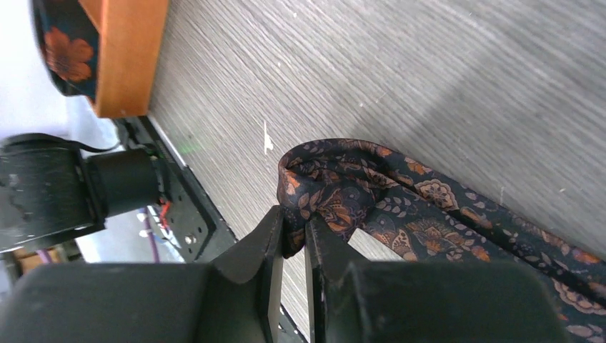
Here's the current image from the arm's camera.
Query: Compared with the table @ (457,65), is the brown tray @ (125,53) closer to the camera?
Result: No
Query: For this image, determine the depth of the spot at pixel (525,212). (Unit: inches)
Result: 4.9 in
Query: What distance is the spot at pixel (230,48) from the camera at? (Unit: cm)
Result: 22.3 cm
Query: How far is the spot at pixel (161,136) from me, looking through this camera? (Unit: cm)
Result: 32.5 cm
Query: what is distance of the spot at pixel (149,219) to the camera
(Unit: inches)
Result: 15.3 in
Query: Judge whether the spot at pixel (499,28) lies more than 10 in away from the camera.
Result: No
